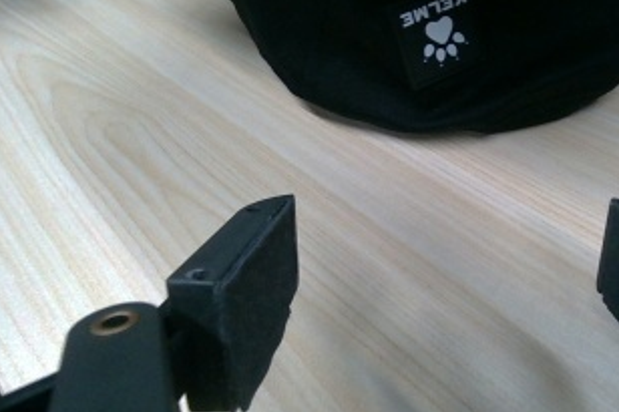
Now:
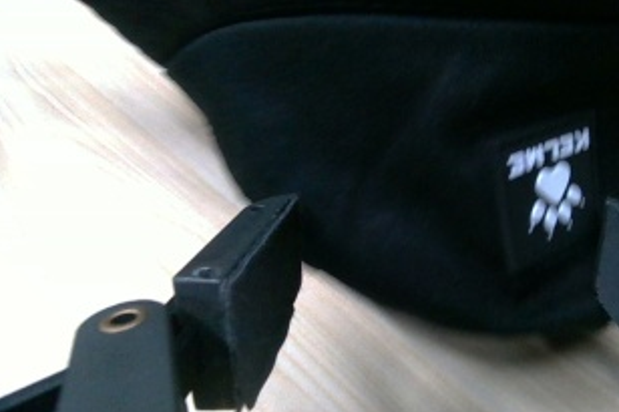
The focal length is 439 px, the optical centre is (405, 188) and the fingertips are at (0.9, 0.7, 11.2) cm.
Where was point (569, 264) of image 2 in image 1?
[464, 86]
